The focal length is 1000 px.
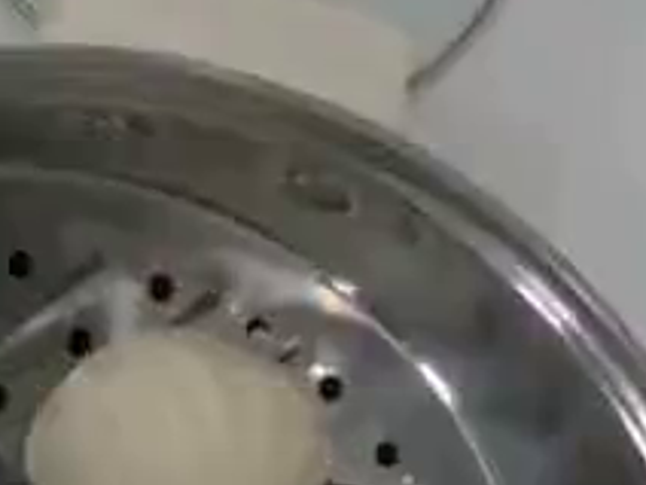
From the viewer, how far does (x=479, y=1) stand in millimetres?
474

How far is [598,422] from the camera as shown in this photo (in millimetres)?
211

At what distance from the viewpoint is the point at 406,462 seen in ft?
0.850

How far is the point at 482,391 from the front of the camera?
0.817ft

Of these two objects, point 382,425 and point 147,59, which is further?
point 382,425

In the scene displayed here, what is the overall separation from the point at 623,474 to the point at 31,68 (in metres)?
0.144

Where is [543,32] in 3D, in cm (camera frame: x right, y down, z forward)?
(9.9, -9.7, 49.0)

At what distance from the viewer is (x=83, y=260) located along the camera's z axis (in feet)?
0.770

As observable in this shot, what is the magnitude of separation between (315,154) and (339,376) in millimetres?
84

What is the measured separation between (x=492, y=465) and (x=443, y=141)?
0.733ft

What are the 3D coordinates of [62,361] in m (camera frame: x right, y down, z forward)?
(-0.062, 0.028, 0.229)

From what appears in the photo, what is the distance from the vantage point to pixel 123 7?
0.188 meters

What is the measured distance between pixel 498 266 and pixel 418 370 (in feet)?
0.237

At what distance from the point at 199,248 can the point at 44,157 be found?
0.045 meters

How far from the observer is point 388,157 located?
0.190m

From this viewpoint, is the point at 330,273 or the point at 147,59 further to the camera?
the point at 330,273

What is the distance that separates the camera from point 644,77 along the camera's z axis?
1.675 feet

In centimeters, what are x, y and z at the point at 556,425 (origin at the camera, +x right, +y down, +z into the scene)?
(5.0, 4.0, 22.9)

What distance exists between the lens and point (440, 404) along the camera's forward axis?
10.32 inches

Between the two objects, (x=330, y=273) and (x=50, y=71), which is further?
(x=330, y=273)

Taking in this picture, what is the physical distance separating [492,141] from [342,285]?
230 millimetres
